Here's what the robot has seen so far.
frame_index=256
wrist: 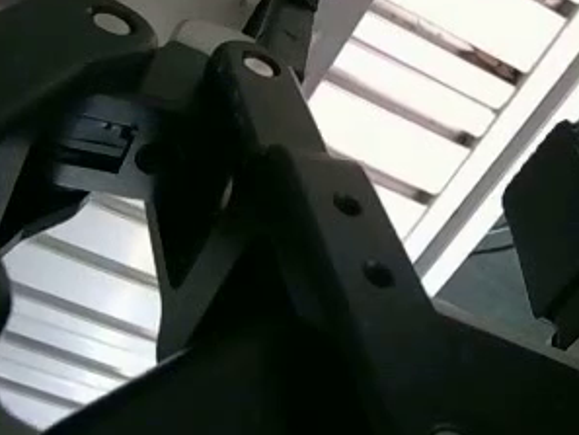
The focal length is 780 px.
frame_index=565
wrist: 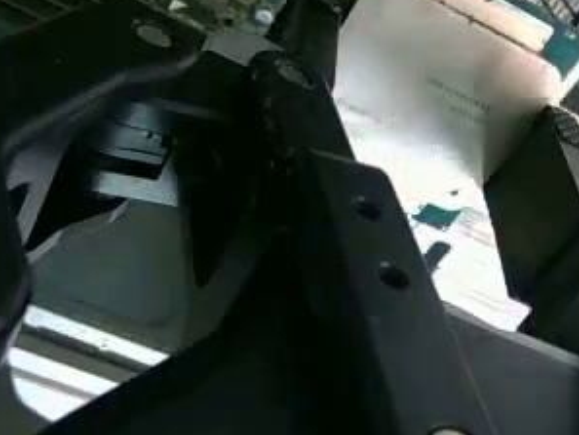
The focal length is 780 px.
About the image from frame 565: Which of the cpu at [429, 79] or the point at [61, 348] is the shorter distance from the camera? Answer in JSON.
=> {"estimate": "cpu at [429, 79]"}
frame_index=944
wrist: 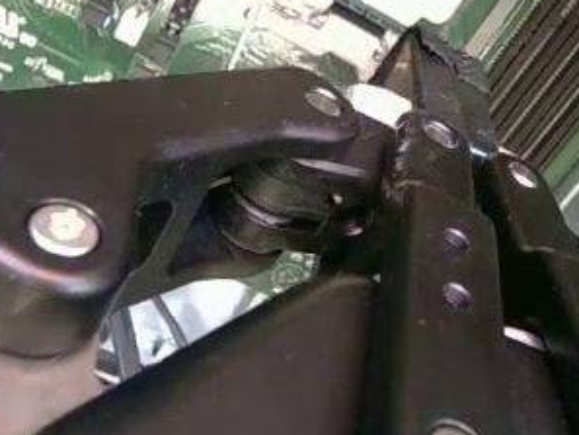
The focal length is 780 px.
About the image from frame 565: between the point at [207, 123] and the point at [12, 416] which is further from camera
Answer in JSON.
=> {"estimate": "point at [207, 123]"}
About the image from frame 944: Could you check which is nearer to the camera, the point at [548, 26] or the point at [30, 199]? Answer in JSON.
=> {"estimate": "point at [30, 199]"}
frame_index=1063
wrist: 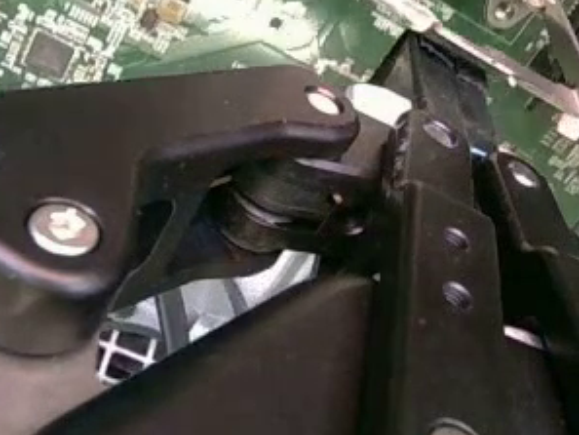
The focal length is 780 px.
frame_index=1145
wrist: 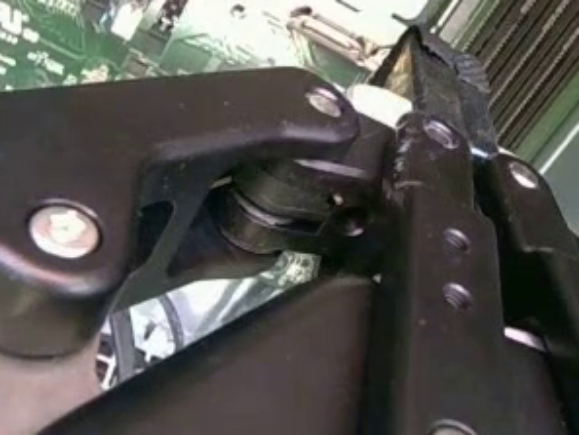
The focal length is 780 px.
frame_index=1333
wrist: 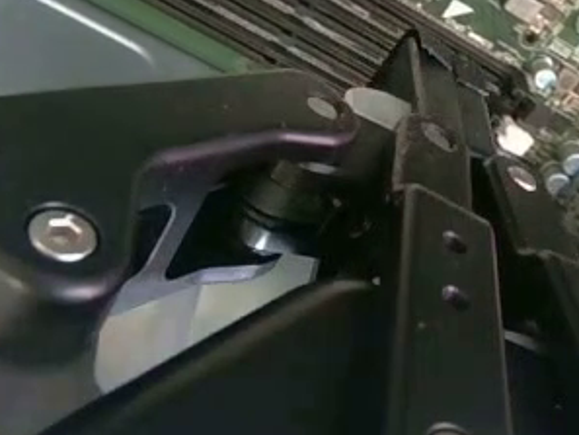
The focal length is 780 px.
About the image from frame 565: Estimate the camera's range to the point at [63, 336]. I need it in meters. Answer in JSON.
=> {"estimate_m": 0.262}
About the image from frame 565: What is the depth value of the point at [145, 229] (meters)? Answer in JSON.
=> {"estimate_m": 0.324}
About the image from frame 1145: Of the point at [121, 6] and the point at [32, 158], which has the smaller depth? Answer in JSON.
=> {"estimate": "point at [32, 158]"}
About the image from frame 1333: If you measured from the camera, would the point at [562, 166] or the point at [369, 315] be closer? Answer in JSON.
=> {"estimate": "point at [369, 315]"}
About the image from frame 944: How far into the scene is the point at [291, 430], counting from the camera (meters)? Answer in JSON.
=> {"estimate_m": 0.071}
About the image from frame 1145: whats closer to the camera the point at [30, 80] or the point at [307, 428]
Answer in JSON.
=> {"estimate": "point at [307, 428]"}
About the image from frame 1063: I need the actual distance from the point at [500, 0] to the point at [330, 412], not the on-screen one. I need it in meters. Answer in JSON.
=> {"estimate_m": 0.156}
